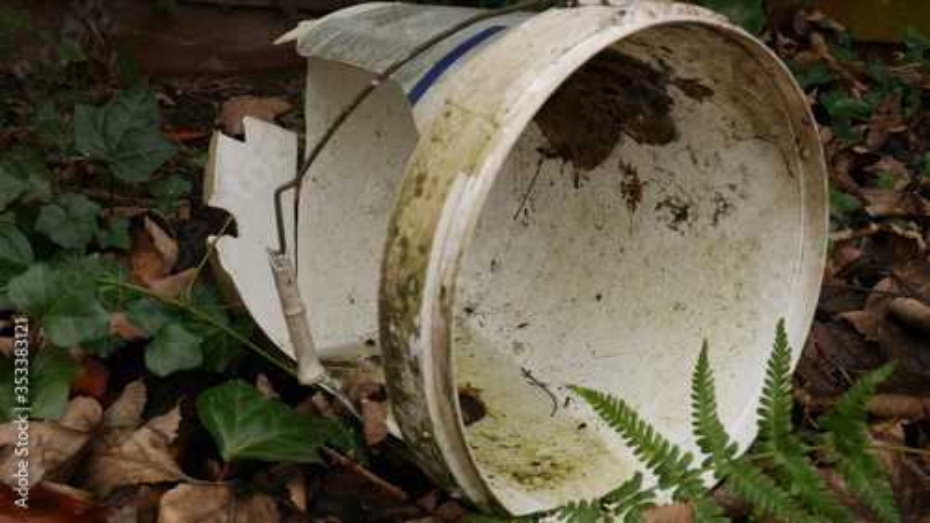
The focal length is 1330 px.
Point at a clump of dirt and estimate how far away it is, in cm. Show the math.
Position in the image: (607, 108)
Edge pixels: (544, 134), (705, 93)
Apparent size = √((705 - 544)² + (134 - 93)²) = 166 px
Real size ≈ 10.5 cm
Depth = focal length × real size / apparent size = 1330 × 10.5 / 166 = 84.1 cm
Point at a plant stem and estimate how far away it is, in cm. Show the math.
Position in the image: (205, 319)
Edge pixels: (103, 278), (296, 371)
Apparent size = √((296 - 103)² + (371 - 278)²) = 214 px
Real size ≈ 11.9 cm
Depth = focal length × real size / apparent size = 1330 × 11.9 / 214 = 74.0 cm
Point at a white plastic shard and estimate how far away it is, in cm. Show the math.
Position in the image: (253, 216)
Edge pixels: (248, 118), (272, 341)
Apparent size = √((272 - 248)² + (341 - 118)²) = 224 px
Real size ≈ 13.1 cm
Depth = focal length × real size / apparent size = 1330 × 13.1 / 224 = 77.8 cm
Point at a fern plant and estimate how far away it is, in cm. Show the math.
Position in the image: (743, 471)
Edge pixels: (471, 520), (865, 445)
Apparent size = √((865 - 471)² + (520 - 445)²) = 401 px
Real size ≈ 19.1 cm
Depth = focal length × real size / apparent size = 1330 × 19.1 / 401 = 63.3 cm
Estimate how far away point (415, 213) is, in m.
0.602
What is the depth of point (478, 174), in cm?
58.9
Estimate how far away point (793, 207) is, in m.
0.743
